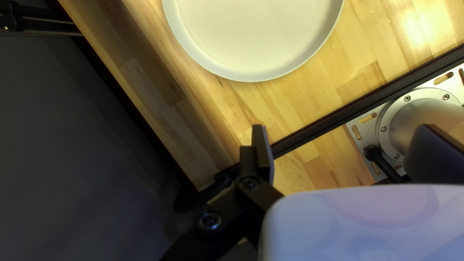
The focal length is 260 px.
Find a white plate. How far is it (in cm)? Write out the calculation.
Position in the image: (250, 39)
Edge pixels: (178, 40), (325, 40)
Apparent span = 325 − 178 = 147 px
Real span ≈ 21.2 cm
Depth = focal length × real span / apparent span = 260 × 21.2 / 147 = 37.5 cm
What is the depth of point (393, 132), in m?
0.395
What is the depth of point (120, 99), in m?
0.466
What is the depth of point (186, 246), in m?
0.088
